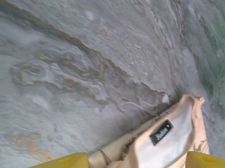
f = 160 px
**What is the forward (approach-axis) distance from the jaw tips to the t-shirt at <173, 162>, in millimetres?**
About 102 millimetres

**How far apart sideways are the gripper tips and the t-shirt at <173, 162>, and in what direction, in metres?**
0.054 metres to the right

